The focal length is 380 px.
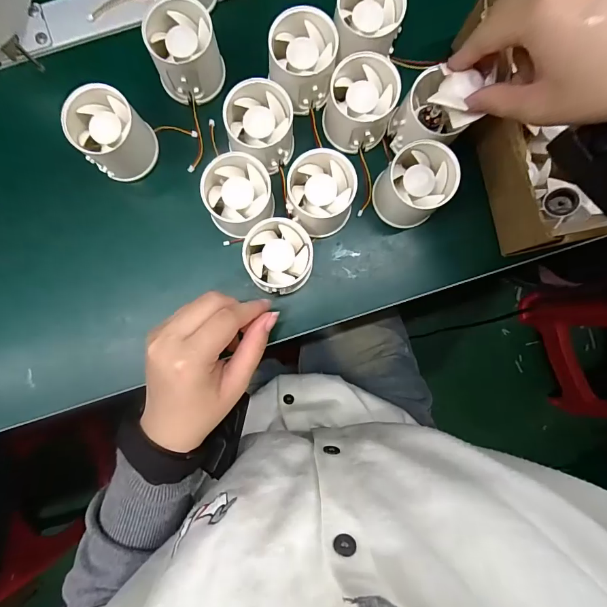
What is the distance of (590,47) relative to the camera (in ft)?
0.592

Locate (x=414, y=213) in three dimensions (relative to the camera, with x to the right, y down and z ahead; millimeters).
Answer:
(90, -73, 319)

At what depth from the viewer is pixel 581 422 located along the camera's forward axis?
106.3cm

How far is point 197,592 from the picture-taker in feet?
0.629

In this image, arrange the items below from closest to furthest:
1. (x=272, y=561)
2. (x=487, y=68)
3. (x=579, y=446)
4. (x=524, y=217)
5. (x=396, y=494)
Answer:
(x=272, y=561) < (x=396, y=494) < (x=487, y=68) < (x=524, y=217) < (x=579, y=446)

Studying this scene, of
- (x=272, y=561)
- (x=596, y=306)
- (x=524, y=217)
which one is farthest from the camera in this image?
(x=596, y=306)

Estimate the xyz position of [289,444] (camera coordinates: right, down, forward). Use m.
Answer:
(-0.012, 0.111, 0.294)

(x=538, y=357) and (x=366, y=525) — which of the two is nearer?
(x=366, y=525)

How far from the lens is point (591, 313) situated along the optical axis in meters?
0.892

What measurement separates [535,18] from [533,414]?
115.0cm

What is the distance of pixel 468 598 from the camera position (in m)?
0.171

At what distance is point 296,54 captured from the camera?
0.300m

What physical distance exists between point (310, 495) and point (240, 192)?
22.0 centimetres

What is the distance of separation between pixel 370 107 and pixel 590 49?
148mm

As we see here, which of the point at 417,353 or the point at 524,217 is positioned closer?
the point at 524,217

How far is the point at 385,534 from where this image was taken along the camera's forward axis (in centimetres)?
21.0

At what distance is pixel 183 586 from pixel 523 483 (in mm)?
205

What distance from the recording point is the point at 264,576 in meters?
0.193

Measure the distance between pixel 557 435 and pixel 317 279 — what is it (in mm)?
1100

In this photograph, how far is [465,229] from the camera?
34.6 cm

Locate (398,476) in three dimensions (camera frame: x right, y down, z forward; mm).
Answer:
(61, 112, 243)

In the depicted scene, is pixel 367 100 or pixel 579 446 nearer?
pixel 367 100

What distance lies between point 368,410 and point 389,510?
227mm
